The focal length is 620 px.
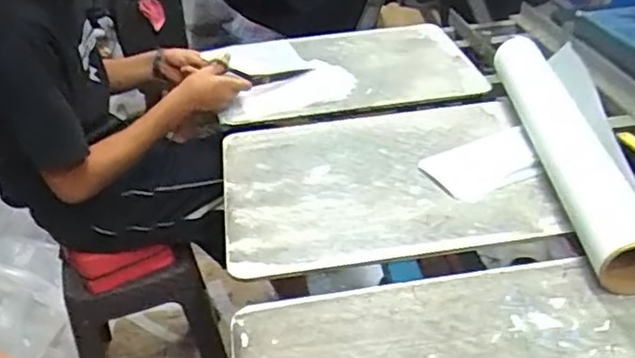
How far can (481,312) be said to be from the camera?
2.454ft

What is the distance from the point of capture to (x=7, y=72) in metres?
1.017

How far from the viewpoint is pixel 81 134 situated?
3.484ft

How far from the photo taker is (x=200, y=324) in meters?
1.453

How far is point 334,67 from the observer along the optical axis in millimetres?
1396

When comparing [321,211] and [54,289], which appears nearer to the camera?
[321,211]

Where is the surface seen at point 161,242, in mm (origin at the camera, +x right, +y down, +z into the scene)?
(-332, 135, 1312)

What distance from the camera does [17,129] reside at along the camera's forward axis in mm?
1073

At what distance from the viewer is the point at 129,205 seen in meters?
1.220

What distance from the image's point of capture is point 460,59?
1408 mm

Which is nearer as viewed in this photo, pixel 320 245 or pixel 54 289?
pixel 320 245

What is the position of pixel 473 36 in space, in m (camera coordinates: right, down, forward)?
(0.374, -0.341, 1.478)

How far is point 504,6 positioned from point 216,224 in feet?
5.268

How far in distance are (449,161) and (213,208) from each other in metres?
0.528

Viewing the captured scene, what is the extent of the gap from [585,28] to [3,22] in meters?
1.216

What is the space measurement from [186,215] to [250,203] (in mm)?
369

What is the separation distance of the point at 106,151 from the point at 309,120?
0.382 metres

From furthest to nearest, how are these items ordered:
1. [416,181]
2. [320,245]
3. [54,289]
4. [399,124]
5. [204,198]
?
[54,289] > [204,198] > [399,124] > [416,181] > [320,245]

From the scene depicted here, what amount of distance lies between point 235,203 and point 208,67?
36.0cm

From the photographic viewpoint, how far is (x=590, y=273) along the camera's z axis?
0.783 metres

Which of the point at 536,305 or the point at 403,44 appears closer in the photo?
the point at 536,305

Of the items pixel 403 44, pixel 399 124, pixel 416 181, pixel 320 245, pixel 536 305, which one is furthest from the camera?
pixel 403 44

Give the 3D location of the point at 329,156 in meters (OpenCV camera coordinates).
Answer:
(0.020, -0.039, 1.071)
